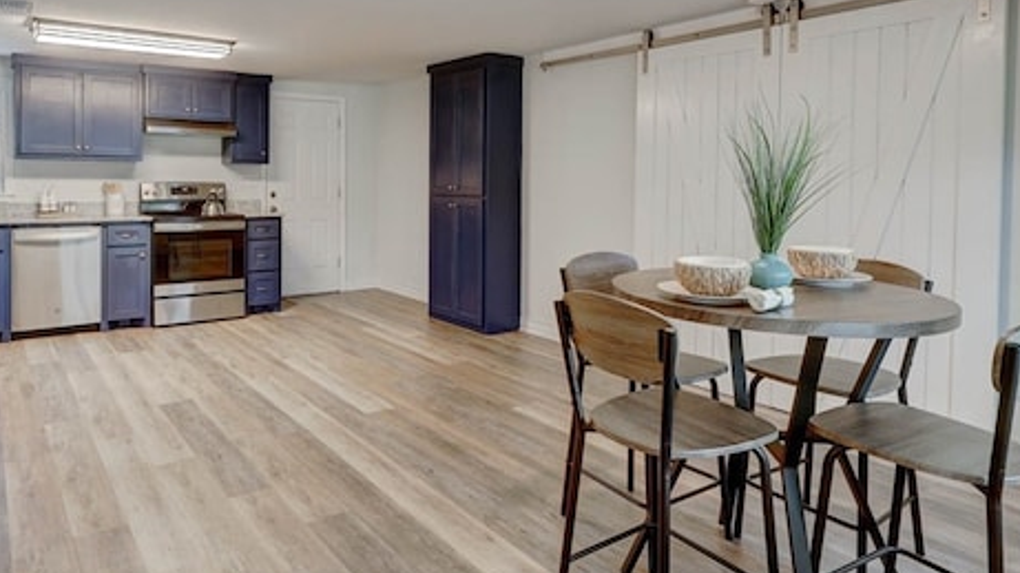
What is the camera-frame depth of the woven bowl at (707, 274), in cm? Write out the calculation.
Opposite edges: (674, 276), (750, 276)
Actual size parallel to the image plane: about 21.5 cm
Size in pixels = 750 - 674 = 76 px
Focal length: about 660 px
Distance from the camera = focal length * actual size / size in pixels = 660 * 21.5 / 76 = 186.7 cm
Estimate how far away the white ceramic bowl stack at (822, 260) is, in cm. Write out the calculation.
Opposite edges: (787, 257), (857, 259)
Actual size parallel to the image plane: about 23.1 cm
Size in pixels = sqrt((857 - 787)^2 + (259 - 257)^2) = 70 px
Distance from the camera = focal length * actual size / size in pixels = 660 * 23.1 / 70 = 217.8 cm
